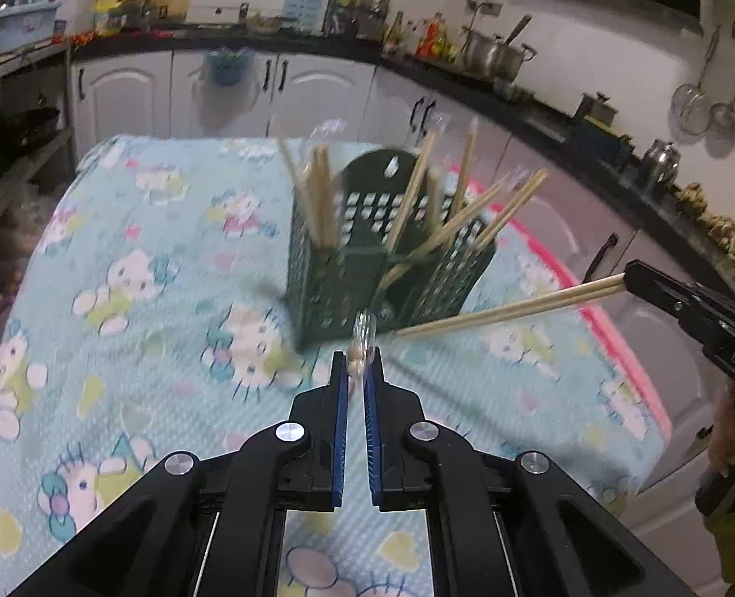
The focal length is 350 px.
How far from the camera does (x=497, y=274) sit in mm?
474

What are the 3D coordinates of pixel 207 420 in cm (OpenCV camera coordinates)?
(-11.8, 9.3, 23.5)

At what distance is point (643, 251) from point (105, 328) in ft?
2.512

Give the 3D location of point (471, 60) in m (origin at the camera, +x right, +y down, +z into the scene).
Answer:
(0.388, -0.850, 1.030)

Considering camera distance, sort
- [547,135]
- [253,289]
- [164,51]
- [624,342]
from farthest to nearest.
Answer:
[164,51], [547,135], [624,342], [253,289]

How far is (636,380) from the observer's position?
0.382 meters

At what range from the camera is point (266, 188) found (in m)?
0.497

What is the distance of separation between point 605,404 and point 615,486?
108mm

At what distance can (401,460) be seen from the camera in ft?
0.245

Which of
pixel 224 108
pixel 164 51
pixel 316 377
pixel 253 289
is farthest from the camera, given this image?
pixel 224 108

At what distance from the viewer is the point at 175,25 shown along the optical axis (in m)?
1.129

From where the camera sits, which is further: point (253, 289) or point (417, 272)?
point (253, 289)

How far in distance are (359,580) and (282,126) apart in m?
1.458

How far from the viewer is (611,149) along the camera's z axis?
1.986 ft

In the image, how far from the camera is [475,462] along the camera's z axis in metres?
0.070

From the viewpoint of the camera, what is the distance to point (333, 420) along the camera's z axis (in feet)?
0.280

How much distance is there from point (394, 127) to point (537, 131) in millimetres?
676

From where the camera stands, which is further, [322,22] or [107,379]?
[322,22]

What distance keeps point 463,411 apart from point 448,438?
0.796 feet

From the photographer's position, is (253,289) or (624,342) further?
(624,342)

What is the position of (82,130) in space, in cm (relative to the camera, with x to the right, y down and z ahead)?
(-109.5, -63.5, 92.0)

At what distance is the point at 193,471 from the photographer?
0.206 feet

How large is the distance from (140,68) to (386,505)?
56.94 inches
